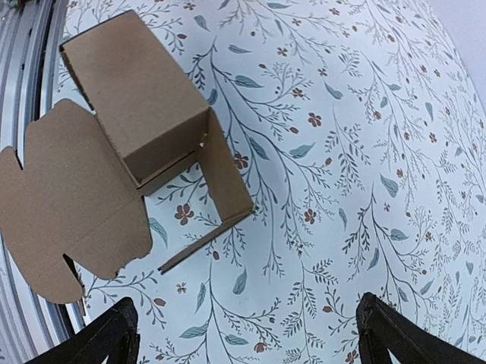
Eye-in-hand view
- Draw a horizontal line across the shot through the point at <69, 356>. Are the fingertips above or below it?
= above
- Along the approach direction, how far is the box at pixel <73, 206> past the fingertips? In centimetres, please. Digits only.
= 11.8
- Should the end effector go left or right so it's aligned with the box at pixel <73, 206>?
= left
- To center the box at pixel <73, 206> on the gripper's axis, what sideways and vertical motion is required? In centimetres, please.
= left: 16.3, down: 2.3
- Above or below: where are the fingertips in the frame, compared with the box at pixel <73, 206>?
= below
